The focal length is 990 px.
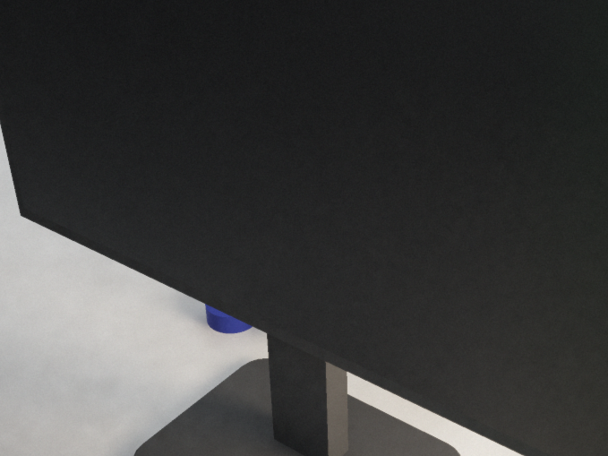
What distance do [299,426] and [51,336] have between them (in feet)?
0.960

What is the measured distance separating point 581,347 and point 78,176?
42.2 cm

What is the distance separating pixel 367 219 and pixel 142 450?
1.003 ft

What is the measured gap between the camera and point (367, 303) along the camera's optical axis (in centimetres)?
62.7

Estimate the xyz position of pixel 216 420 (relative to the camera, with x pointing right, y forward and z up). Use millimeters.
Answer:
(-72, 803, -157)

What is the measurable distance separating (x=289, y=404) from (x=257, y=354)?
14.6 cm

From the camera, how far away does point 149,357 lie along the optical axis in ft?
2.927

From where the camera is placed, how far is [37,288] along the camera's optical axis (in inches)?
38.99

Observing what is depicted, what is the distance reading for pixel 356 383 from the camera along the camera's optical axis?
0.851m

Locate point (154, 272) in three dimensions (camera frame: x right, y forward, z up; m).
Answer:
(-0.116, 0.769, -0.035)

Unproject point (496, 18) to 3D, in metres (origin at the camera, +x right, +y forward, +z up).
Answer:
(0.093, 0.478, 0.101)

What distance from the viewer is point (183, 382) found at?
861 mm

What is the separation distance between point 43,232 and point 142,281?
0.519ft

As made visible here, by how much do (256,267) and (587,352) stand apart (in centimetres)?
24.4

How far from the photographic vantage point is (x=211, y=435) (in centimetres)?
78.8

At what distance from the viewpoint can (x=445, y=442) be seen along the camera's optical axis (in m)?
0.774

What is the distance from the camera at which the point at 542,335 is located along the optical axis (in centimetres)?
54.6

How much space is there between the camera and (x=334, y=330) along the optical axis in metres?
0.660
